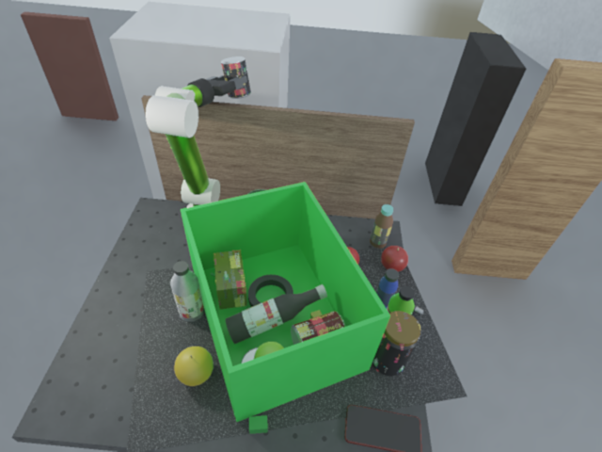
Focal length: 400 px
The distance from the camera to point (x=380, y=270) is 108.1 cm.
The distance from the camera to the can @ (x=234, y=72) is 120.1 cm.
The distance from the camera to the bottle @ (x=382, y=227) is 107.8 cm.
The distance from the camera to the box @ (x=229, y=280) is 92.6 cm.
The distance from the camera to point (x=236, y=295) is 93.2 cm.
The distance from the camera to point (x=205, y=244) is 98.1 cm.
